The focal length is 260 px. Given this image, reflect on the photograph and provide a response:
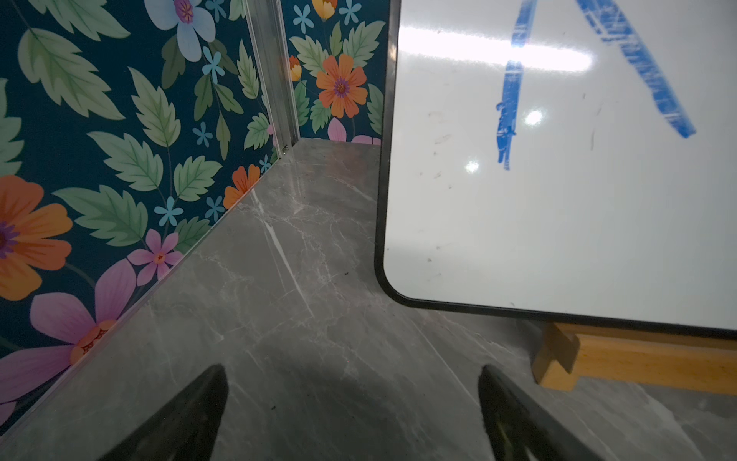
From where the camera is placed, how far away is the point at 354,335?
0.645 ft

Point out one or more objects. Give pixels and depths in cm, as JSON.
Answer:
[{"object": "wooden stand", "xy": [637, 362], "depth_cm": 12.2}]

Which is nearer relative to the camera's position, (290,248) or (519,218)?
(519,218)

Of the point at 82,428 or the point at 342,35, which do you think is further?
the point at 342,35

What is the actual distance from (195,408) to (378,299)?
6.34 inches

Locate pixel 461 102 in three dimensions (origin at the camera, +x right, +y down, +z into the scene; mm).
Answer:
(50, -58, 123)

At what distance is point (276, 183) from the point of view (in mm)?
362

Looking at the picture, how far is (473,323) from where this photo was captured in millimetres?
199

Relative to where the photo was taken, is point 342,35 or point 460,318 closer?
point 460,318

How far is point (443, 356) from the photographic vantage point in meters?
0.18

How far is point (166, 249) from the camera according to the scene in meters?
0.29

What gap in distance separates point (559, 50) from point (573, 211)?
69 mm

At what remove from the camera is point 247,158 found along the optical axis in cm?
39.8

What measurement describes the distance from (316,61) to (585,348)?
434 millimetres

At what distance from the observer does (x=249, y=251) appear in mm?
267

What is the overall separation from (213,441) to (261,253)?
0.668 feet

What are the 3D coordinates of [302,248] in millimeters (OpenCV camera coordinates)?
(-56, 16, 265)

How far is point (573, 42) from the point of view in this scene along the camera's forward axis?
4.36 inches
